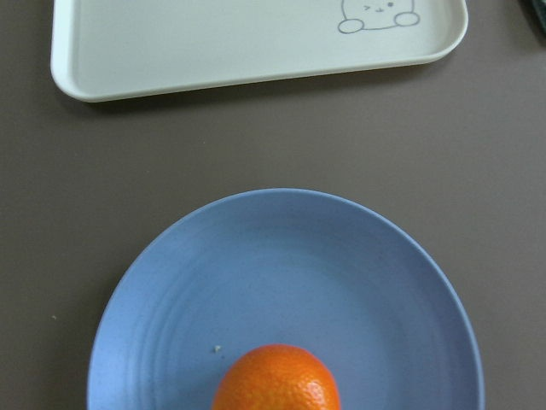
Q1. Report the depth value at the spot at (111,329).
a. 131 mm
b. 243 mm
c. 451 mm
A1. b

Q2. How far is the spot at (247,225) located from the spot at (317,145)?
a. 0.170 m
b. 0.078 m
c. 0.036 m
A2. b

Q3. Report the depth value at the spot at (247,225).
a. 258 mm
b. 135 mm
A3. a

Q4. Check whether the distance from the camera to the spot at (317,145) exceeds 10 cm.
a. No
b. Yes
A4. b

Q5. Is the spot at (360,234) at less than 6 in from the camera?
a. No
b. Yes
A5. a

